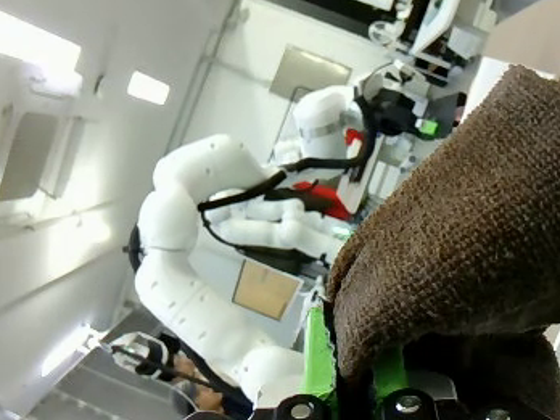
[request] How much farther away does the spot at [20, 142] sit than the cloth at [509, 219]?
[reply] 10 feet
